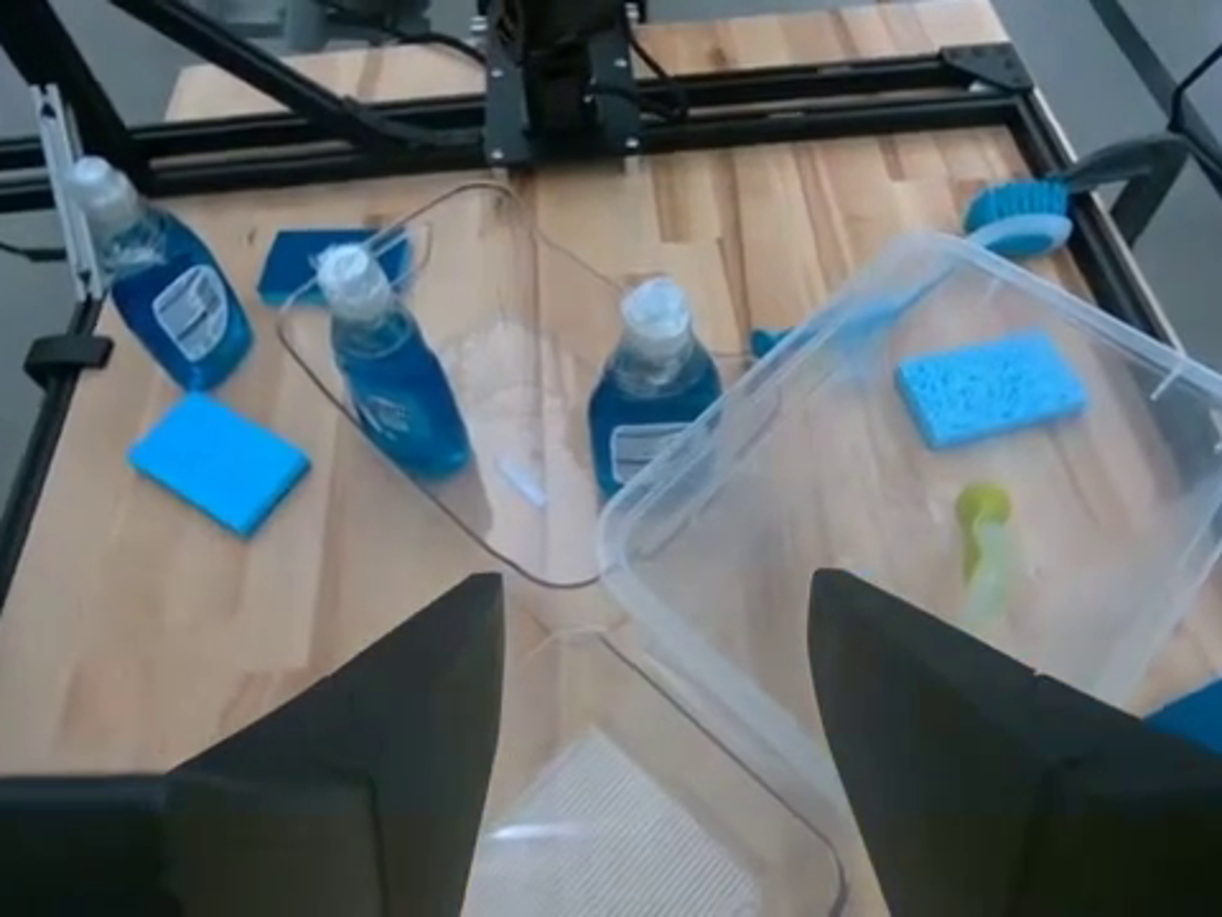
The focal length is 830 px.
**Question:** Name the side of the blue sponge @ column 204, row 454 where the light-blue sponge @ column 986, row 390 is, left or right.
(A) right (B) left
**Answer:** (A)

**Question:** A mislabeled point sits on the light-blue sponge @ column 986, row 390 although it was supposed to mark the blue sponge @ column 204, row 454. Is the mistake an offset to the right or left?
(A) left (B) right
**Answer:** (B)

